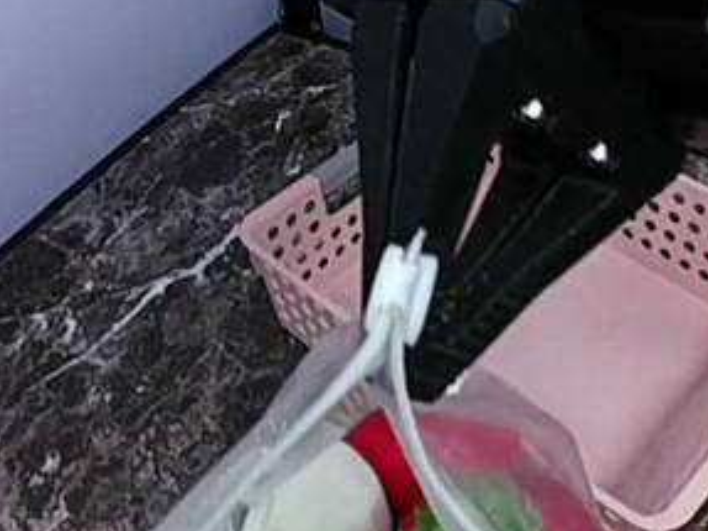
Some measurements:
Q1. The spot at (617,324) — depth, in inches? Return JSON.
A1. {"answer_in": 20.1}

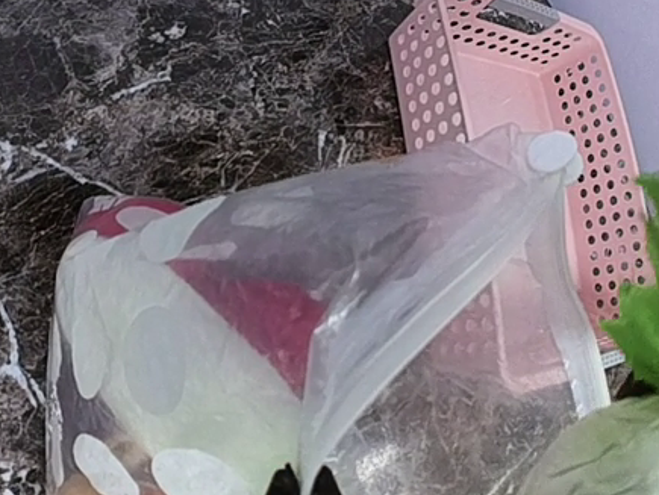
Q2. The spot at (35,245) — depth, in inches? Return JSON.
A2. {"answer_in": 10.4}

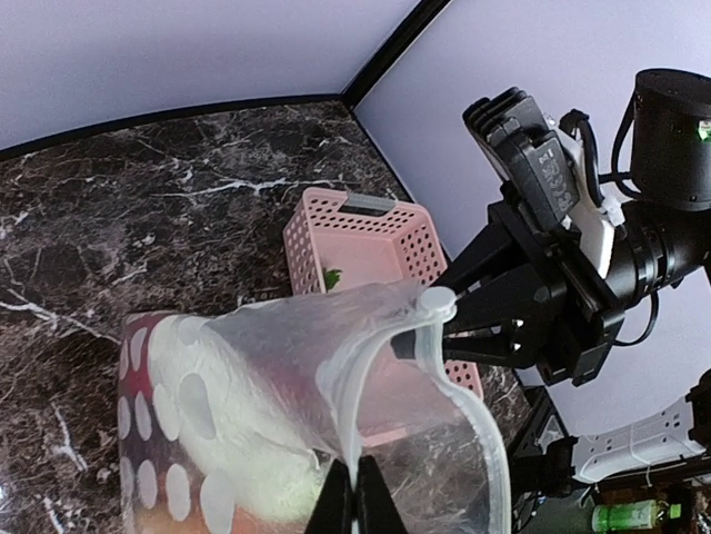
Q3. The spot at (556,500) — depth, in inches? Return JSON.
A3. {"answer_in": 22.5}

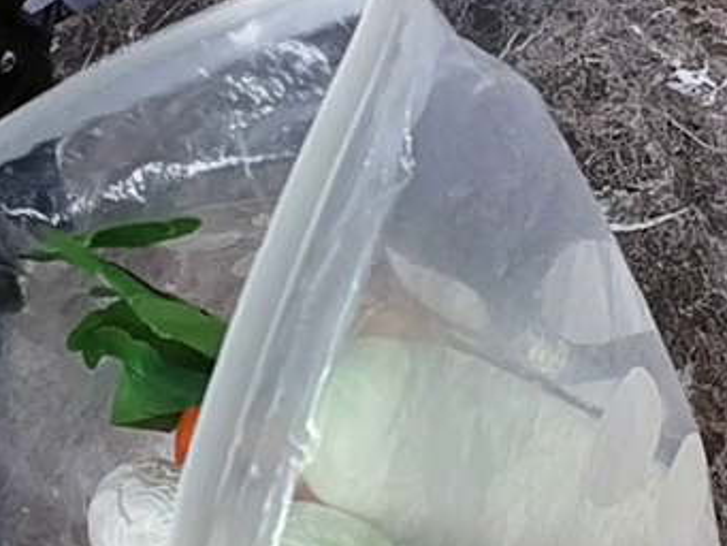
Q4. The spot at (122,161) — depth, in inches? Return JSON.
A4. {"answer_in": 6.2}

